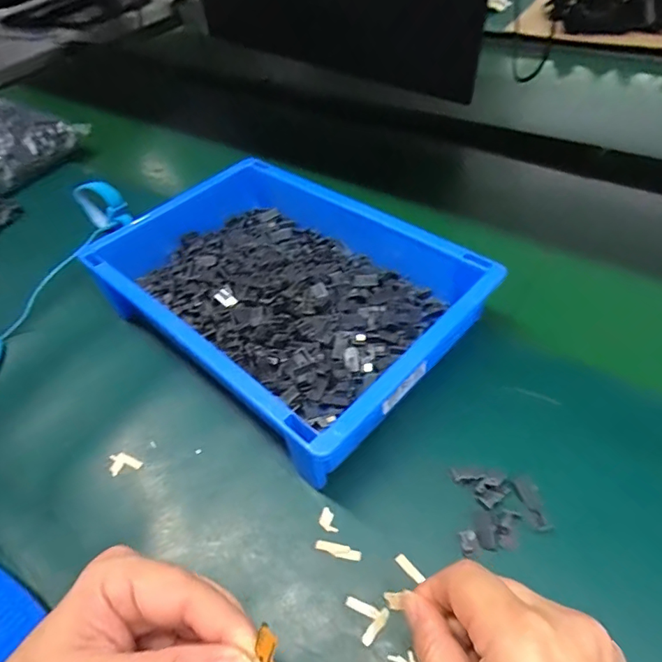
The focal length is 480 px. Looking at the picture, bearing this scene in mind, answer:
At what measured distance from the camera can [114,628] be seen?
174 millimetres

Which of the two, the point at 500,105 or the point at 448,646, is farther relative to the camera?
the point at 500,105

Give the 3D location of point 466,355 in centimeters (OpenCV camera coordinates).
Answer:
(11.1, 2.0, 38.9)

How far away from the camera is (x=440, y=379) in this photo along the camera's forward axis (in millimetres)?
373

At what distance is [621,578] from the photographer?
282 millimetres

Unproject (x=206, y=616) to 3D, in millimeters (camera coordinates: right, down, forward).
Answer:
(-45, 104, 174)

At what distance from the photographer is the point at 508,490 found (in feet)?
1.016

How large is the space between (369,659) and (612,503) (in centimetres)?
17.9

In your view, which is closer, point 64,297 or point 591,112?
point 64,297

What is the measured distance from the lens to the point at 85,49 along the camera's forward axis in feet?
3.322

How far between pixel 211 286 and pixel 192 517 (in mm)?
198

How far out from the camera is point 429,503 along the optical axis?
0.313m

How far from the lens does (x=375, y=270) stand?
17.26 inches

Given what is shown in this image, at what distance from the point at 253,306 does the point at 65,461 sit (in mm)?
193

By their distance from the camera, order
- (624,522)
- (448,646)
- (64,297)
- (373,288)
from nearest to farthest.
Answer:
(448,646), (624,522), (373,288), (64,297)

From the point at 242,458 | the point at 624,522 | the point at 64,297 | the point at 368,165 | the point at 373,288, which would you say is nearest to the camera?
the point at 624,522

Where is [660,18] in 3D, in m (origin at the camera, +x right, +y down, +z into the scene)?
(0.545, -0.517, 0.790)

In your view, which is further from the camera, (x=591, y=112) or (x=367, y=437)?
(x=591, y=112)

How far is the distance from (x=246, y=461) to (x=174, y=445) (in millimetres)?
63

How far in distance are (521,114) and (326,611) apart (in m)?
0.645

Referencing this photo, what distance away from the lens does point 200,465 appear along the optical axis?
357 millimetres

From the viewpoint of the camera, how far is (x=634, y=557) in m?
0.287
